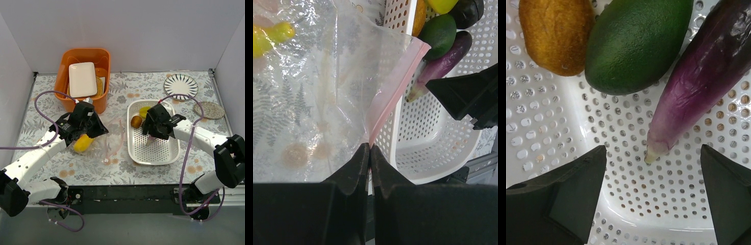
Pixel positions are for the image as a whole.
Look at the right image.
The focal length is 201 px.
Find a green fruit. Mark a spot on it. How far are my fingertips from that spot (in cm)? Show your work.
Where the fingertips would meet: pixel (653, 150), depth: about 14.9 cm
Green fruit: pixel (637, 43), depth: about 11.9 cm
Ahead = object depth - fingertip depth = 11.9 - 14.9 = -3.0 cm
Right of the fingertips: about -0.9 cm
Down from the fingertips: about -6.7 cm
Total distance = sqrt(ahead^2 + right^2 + down^2) = sqrt((-3.0)^2 + (-0.9)^2 + (-6.7)^2) = 7.4 cm
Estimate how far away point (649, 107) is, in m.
0.19
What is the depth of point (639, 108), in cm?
19.6
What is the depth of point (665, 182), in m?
0.22
